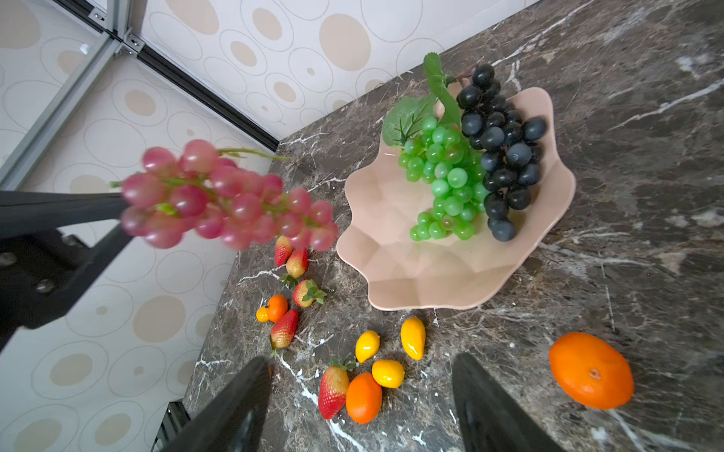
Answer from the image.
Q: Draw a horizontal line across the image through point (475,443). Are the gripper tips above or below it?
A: above
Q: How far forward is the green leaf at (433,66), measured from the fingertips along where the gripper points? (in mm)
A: 212 millimeters
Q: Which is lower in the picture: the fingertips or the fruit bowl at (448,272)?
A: the fingertips
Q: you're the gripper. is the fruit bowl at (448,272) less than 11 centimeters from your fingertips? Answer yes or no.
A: no
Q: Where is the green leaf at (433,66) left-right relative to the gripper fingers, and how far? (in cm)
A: 7.1 centimeters right
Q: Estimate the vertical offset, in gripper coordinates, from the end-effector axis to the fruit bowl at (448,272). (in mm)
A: 70 millimeters down
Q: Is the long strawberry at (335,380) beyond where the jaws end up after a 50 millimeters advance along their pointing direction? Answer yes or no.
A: yes
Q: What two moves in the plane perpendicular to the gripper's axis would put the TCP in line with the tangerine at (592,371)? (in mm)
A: 152 millimeters right, 67 millimeters down
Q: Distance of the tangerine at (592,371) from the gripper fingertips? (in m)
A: 0.171 meters
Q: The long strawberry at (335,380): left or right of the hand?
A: left
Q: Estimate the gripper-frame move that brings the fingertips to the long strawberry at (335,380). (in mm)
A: 28 millimeters left, 200 millimeters down, 127 millimeters forward
